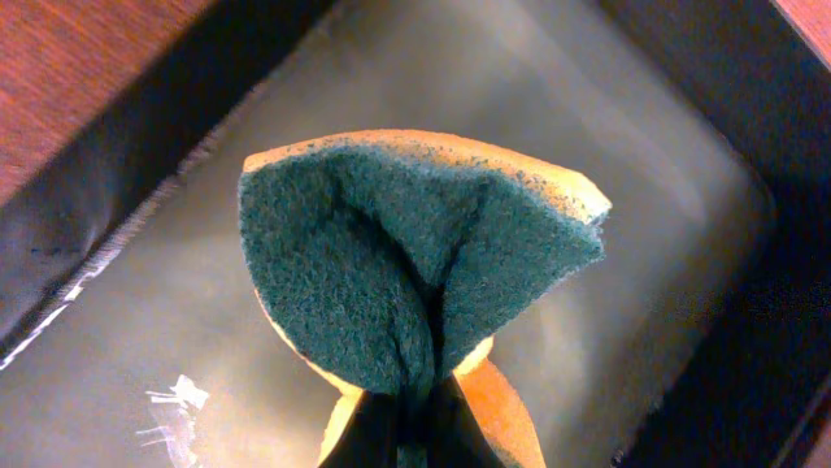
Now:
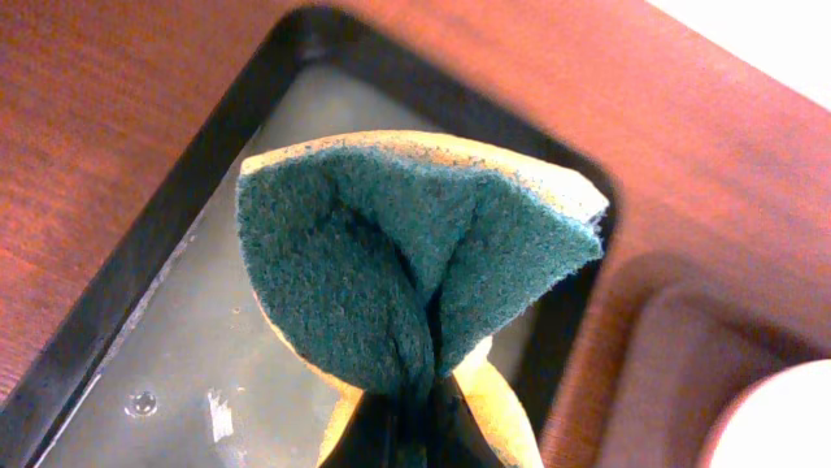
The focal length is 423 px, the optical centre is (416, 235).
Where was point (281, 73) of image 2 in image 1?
out of view
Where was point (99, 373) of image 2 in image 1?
[83, 280]
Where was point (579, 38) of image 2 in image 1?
out of view
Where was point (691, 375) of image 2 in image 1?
out of view
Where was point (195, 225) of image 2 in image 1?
[255, 95]
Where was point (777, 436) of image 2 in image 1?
out of view
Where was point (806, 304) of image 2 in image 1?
out of view
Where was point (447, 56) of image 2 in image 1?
out of view
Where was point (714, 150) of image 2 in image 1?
out of view
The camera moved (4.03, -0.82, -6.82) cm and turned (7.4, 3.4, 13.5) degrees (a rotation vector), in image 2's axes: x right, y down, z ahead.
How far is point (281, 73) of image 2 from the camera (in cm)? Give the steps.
Same point in image 1: out of view, so can't triangulate
Depth by eye ≈ 22.2 cm
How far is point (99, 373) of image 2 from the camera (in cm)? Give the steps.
Same point in image 1: (83, 280)
Lens distortion: small
Corrected for the turn = (83, 280) rotated by (-7.4, -3.4, -13.5) degrees = (56, 427)
Parallax in y = 427 - 373 = 54 px
Pixels from centre = 427 - 235 = 192 px
Depth = (focal length * move down - pixels from centre * move ahead) / parallax = (423 * (-0.82) - 192 * (-6.82)) / 54 = (-346.86 - (-1309.44)) / 54 = 962.58 / 54 = 17.8 cm
